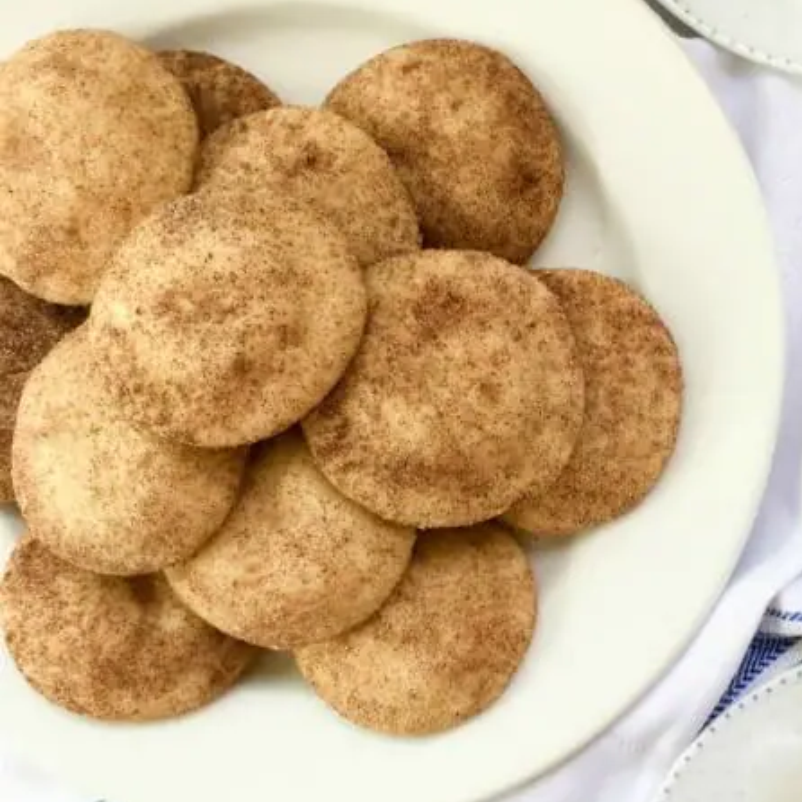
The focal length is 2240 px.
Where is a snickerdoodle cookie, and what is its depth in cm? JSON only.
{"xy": [452, 391], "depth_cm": 57.1}
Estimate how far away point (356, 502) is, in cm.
58.3
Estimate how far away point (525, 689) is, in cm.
61.3
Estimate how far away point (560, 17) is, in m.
0.601
